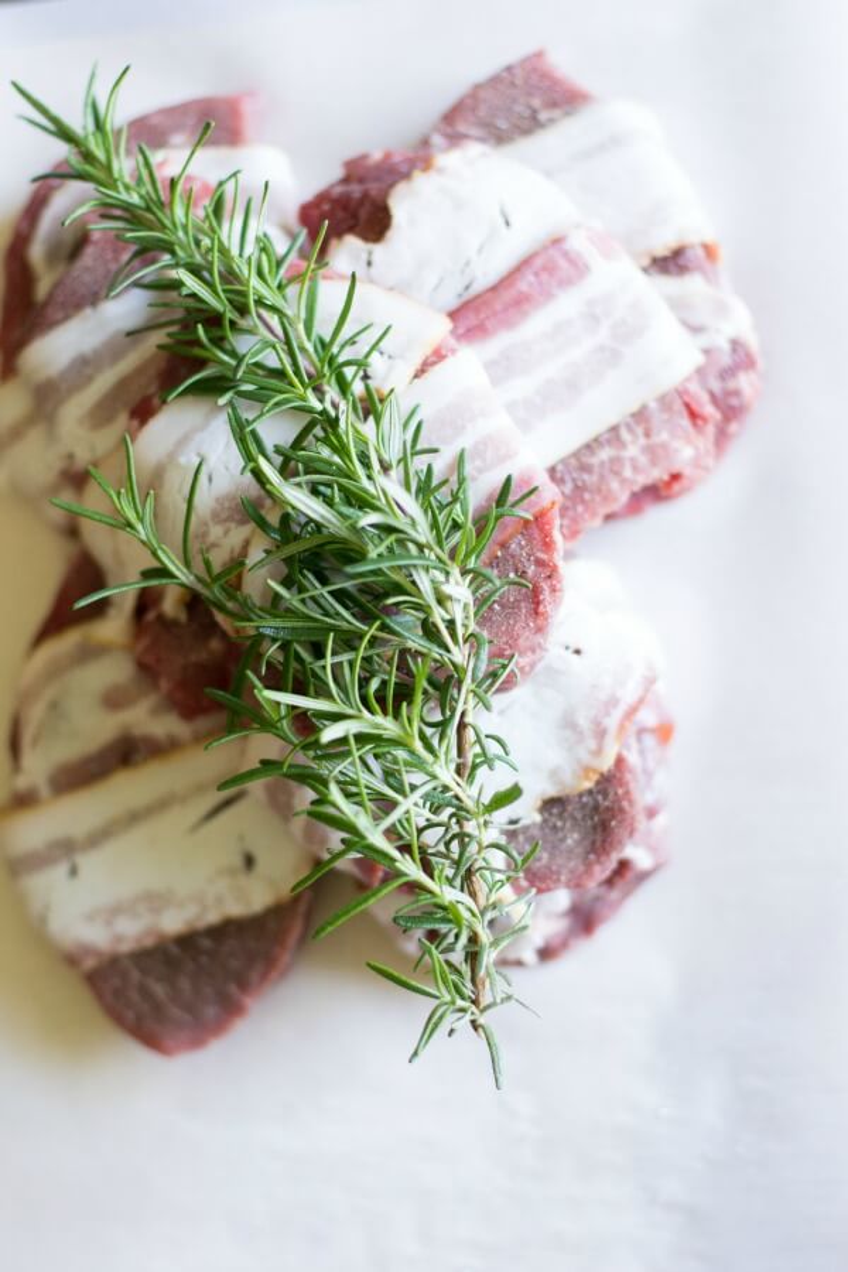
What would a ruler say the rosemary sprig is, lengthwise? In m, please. roughly 0.162 m
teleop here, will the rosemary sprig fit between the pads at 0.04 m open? no
